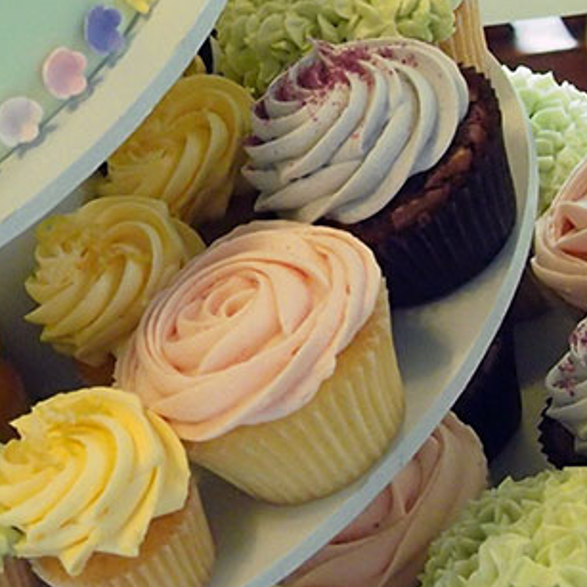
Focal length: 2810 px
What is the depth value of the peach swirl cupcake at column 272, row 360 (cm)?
68.6 centimetres
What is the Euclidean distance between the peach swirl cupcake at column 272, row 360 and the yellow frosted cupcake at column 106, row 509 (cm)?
5.5 centimetres
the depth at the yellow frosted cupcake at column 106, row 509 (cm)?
67.8 centimetres
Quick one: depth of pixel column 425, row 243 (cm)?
73.3 centimetres
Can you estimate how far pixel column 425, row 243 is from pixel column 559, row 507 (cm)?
7.9 centimetres
